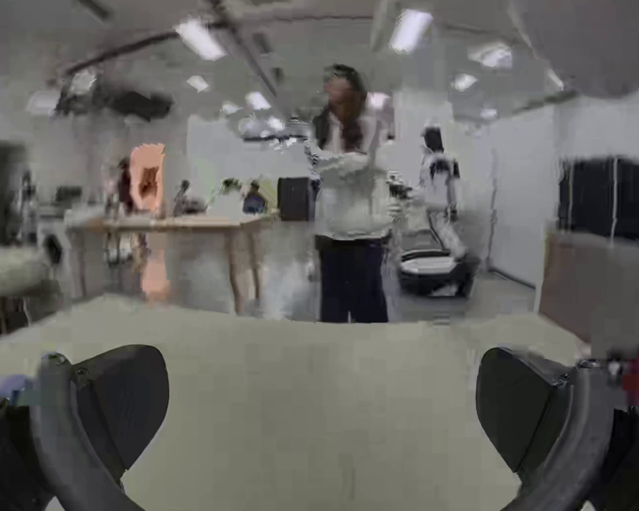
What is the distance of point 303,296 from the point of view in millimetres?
2684

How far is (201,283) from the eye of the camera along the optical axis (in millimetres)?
3233

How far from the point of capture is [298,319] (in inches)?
85.23

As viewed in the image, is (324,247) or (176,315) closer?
(176,315)

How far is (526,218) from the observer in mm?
2300

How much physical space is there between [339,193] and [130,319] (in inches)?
44.05

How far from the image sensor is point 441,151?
218.2 centimetres

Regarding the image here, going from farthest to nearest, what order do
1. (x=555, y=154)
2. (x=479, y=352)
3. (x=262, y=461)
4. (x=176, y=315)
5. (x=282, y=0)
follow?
(x=282, y=0)
(x=555, y=154)
(x=176, y=315)
(x=479, y=352)
(x=262, y=461)

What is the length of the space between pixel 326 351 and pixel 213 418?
402 mm

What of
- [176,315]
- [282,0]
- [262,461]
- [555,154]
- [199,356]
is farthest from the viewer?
[282,0]

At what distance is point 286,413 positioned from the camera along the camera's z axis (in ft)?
1.881

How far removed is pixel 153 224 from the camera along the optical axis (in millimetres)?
2072

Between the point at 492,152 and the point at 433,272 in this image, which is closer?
the point at 433,272

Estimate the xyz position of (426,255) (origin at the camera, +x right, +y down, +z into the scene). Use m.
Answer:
(0.966, 0.014, 2.402)

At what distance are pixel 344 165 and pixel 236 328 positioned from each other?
2.673ft

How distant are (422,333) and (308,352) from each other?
377 millimetres

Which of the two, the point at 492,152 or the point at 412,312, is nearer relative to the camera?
the point at 412,312

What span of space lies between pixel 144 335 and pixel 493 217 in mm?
3462

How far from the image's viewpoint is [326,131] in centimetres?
125.6

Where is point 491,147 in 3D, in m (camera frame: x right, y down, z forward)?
(2.033, -1.212, 2.692)

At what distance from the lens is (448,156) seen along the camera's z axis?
2.136 m

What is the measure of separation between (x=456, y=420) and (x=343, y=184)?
1.033 metres

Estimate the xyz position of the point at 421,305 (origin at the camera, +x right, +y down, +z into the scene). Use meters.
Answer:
(0.837, 0.430, 2.214)
